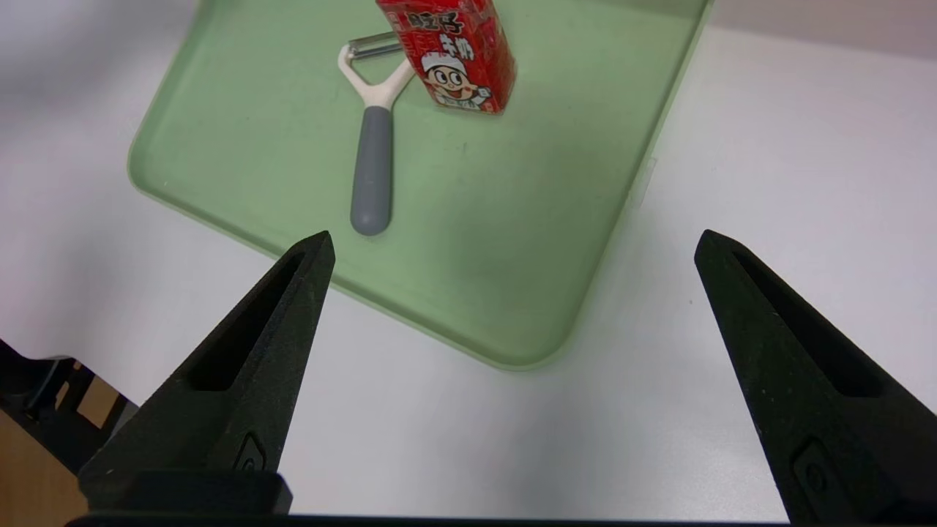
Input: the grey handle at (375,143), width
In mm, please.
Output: 23 mm
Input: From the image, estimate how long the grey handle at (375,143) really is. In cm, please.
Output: 8.6 cm
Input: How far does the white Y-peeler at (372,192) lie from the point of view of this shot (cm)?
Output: 29.2 cm
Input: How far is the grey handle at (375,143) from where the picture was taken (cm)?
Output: 30.1 cm
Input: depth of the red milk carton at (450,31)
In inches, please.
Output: 9.2 in
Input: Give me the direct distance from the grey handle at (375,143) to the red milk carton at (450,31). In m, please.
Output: 0.093 m
